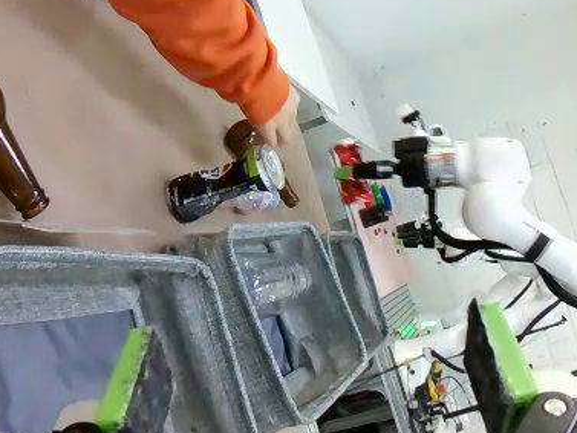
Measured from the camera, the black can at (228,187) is 0.617 m away.
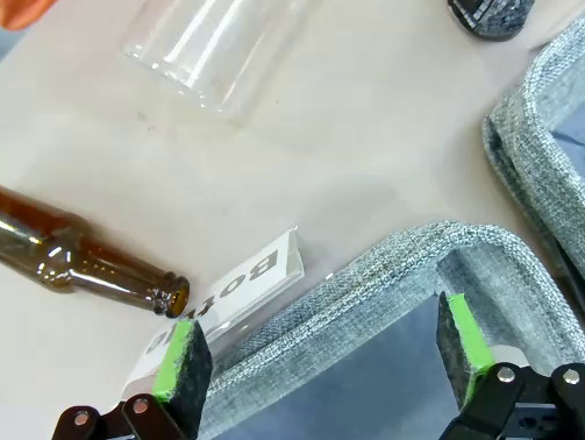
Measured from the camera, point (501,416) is 0.077 m away.
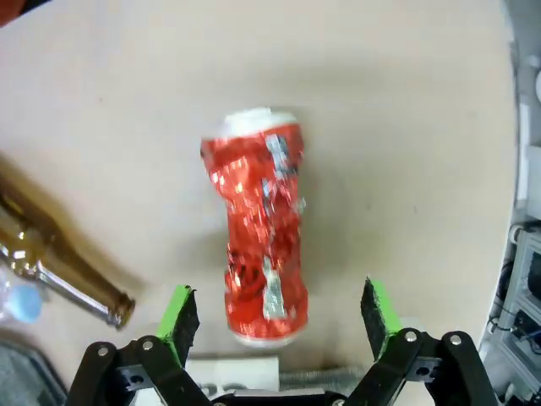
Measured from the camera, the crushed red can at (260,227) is 0.158 m away.
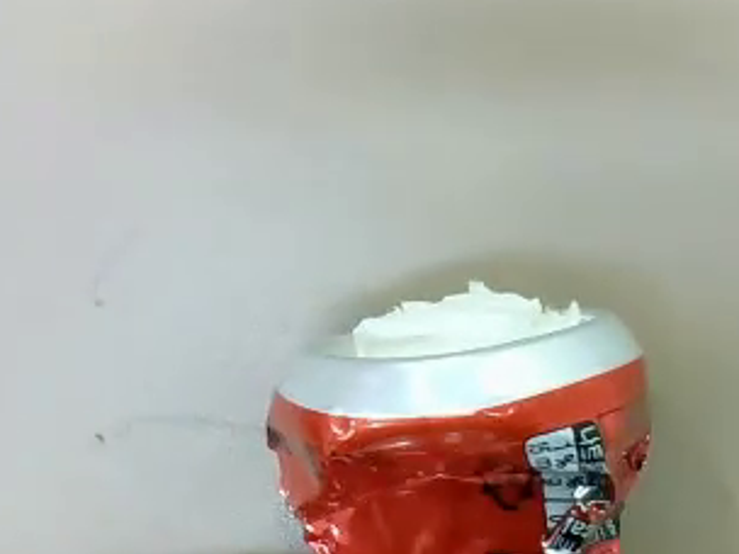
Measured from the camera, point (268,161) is 0.151 m away.
